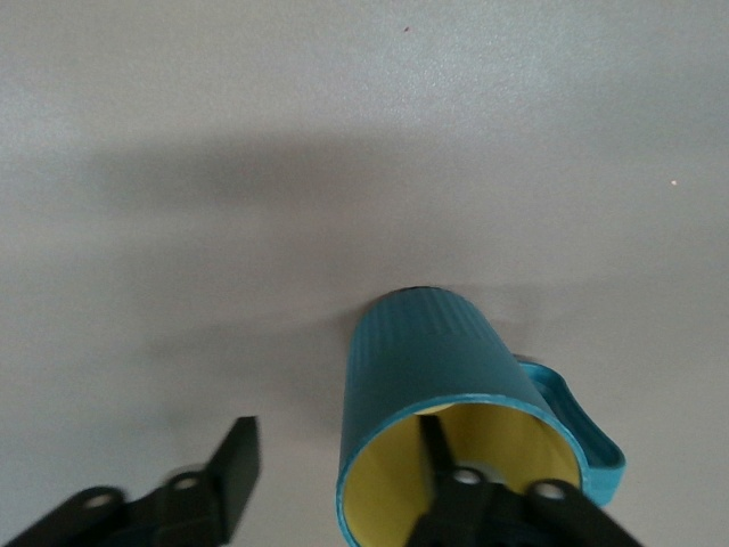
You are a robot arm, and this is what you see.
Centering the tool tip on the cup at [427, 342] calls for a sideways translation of 0.032 m right.
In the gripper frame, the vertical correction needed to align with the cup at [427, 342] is 0.036 m up.
